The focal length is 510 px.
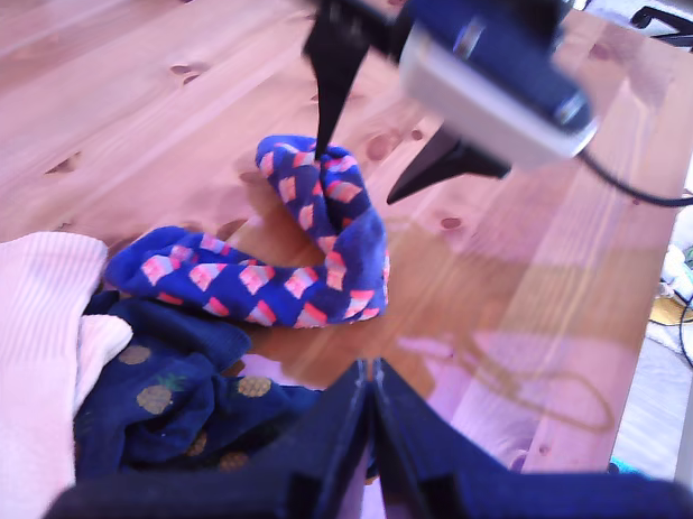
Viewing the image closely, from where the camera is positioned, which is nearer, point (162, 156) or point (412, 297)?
point (412, 297)

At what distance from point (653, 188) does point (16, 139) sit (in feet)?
1.684

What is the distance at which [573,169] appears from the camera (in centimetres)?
43.8

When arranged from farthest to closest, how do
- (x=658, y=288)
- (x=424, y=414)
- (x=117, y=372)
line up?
(x=658, y=288)
(x=117, y=372)
(x=424, y=414)

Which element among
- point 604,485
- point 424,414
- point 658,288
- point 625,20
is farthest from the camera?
point 625,20

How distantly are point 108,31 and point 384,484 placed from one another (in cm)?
51.1

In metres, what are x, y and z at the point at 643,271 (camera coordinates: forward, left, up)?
(0.376, -0.220, -0.009)

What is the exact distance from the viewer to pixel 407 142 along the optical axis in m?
0.434

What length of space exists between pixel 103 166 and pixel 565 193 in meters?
0.362

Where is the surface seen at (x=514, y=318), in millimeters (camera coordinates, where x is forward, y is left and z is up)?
(337, -112, -40)

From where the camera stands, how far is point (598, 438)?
292 millimetres

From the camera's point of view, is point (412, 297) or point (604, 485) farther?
point (412, 297)

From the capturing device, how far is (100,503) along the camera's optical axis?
0.055 meters

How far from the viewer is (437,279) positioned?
350 mm

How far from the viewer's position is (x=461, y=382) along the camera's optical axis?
0.304 meters

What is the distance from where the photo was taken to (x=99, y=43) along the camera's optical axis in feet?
1.542

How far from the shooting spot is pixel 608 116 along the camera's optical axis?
0.493m

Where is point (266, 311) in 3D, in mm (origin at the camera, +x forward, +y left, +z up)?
(282, 45, -29)

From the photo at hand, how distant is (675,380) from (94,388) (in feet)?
4.135

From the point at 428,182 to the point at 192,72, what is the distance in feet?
0.886

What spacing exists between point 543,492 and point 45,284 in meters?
0.290

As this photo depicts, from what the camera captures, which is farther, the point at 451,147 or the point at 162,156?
the point at 162,156

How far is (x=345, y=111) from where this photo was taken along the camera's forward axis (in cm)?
45.2
